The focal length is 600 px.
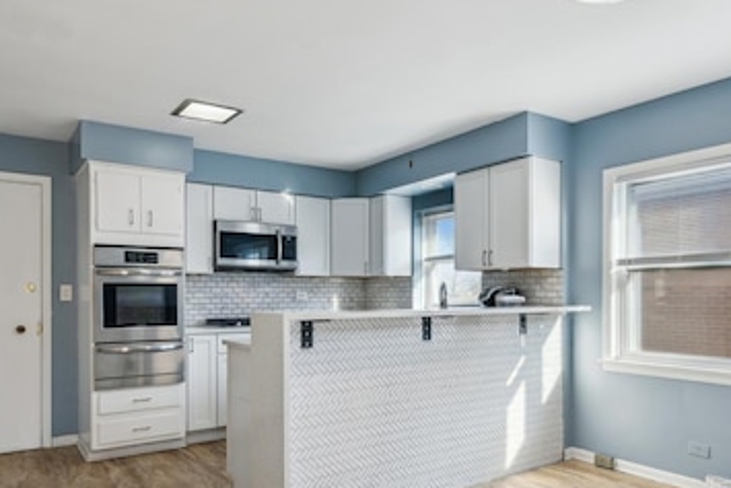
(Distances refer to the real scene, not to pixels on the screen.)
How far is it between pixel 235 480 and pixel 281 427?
1.01 metres

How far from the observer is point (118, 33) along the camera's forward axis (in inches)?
126

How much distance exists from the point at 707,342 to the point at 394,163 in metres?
3.20

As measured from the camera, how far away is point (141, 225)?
4874 mm

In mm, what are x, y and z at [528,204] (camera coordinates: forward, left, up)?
(4245, -1174, 268)

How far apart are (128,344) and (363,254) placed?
7.91 feet

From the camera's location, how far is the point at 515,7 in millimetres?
2799

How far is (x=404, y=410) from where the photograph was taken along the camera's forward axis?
3.40 meters

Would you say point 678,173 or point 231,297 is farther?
point 231,297

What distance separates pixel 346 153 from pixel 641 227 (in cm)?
271

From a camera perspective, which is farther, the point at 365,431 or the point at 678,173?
the point at 678,173

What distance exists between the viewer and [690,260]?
3.71 metres

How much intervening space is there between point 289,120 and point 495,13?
212 cm

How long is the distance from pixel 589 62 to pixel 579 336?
6.38ft

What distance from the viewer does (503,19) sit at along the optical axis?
2.92 m

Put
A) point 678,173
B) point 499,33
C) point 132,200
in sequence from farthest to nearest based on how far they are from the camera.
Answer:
1. point 132,200
2. point 678,173
3. point 499,33

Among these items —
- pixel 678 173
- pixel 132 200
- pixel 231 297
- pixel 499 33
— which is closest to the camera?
pixel 499 33

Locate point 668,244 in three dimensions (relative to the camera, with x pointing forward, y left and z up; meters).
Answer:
(3.89, -2.04, -0.01)

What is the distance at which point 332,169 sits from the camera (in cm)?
637

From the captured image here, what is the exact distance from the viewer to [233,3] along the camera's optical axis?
113 inches

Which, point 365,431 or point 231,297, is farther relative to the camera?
point 231,297

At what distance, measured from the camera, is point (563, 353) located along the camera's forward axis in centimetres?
428

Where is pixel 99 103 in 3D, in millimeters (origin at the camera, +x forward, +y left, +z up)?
(4310, 1778, 924)
